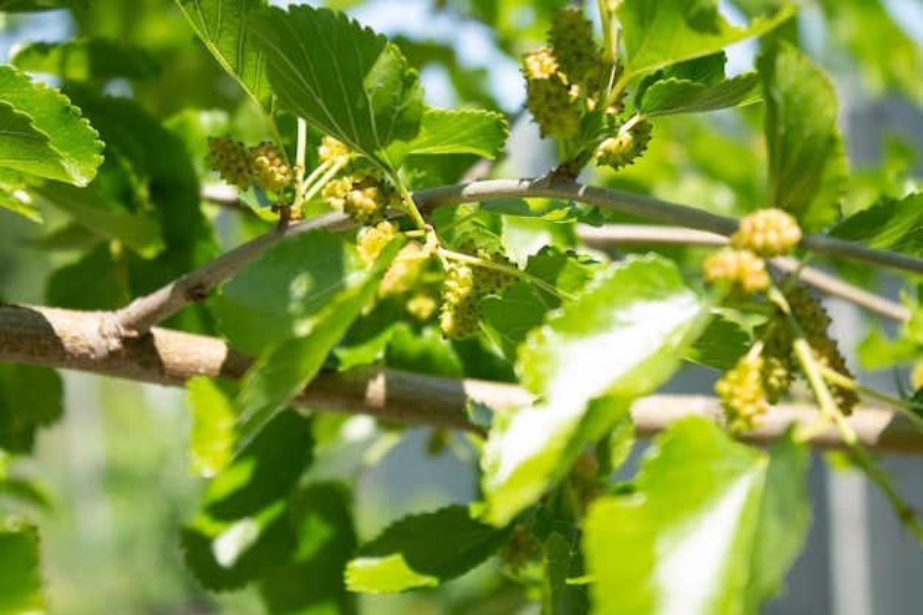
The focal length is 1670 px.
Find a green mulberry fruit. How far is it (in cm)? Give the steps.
Position in the image: (743, 394)
Endpoints: (739, 432), (745, 356)
Apparent size = √((745 − 739)² + (432 − 356)²) = 76 px
Physical size ≈ 1.2 cm
Depth = focal length × physical size ÷ apparent size = 1670 × 1.2 ÷ 76 = 26.4 cm
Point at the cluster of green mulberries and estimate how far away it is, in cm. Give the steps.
Position in the image: (562, 74)
Endpoints: (549, 136), (575, 9)
Apparent size = √((575 − 549)² + (136 − 9)²) = 130 px
Physical size ≈ 2.3 cm
Depth = focal length × physical size ÷ apparent size = 1670 × 2.3 ÷ 130 = 29.5 cm
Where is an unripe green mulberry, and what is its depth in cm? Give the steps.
Position in the image: (820, 339)
Endpoints: (796, 285), (851, 410)
Apparent size = √((851 − 796)² + (410 − 285)²) = 137 px
Physical size ≈ 2.3 cm
Depth = focal length × physical size ÷ apparent size = 1670 × 2.3 ÷ 137 = 28.0 cm
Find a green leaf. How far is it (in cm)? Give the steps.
Position in the image: (589, 375)
Endpoints: (485, 516), (677, 269)
Apparent size = √((677 − 485)² + (516 − 269)²) = 313 px
Physical size ≈ 4.8 cm
Depth = focal length × physical size ÷ apparent size = 1670 × 4.8 ÷ 313 = 25.6 cm
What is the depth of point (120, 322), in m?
0.351
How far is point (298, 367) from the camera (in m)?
0.266
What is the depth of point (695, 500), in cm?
24.9
